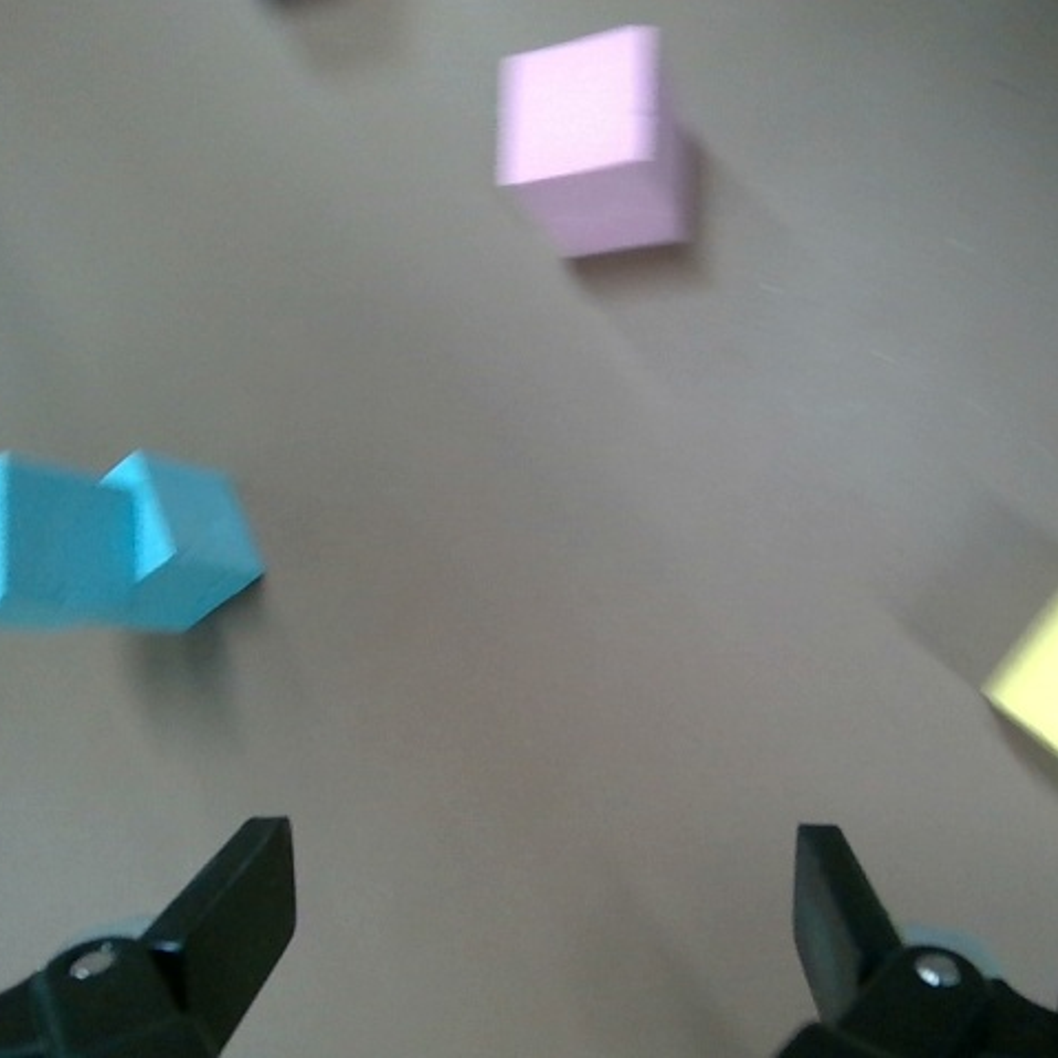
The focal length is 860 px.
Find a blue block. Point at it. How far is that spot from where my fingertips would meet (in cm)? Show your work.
Where the fingertips would meet: pixel (552, 842), depth: about 16.4 cm
Blue block: pixel (197, 555), depth: about 40.1 cm
Forward = object depth - fingertip depth = 40.1 - 16.4 = 23.7 cm
Right of the fingertips: about -18.3 cm
Down from the fingertips: about -4.8 cm
Distance = sqrt(forward^2 + right^2 + down^2) = sqrt(23.7^2 + (-18.3)^2 + (-4.8)^2) = 30.3 cm
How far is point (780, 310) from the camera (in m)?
0.366
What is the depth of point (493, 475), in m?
0.402
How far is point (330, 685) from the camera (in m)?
0.414
